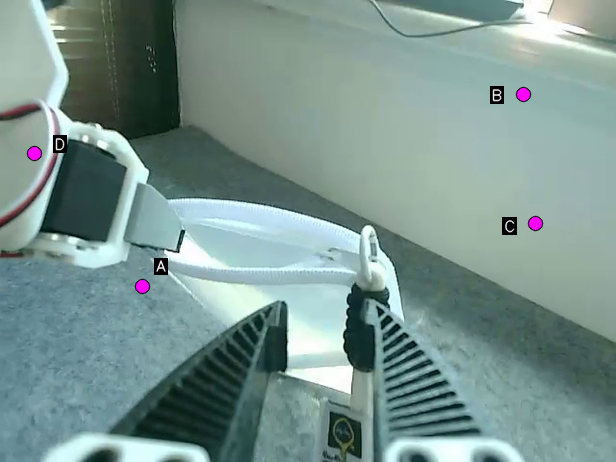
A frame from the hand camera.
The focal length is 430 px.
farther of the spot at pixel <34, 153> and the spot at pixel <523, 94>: The spot at pixel <523, 94>.
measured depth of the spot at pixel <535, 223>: 45.2 cm.
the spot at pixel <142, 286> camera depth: 43.2 cm.
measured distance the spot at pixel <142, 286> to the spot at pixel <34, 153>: 32.6 cm.
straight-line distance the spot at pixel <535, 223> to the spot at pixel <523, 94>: 13.2 cm.
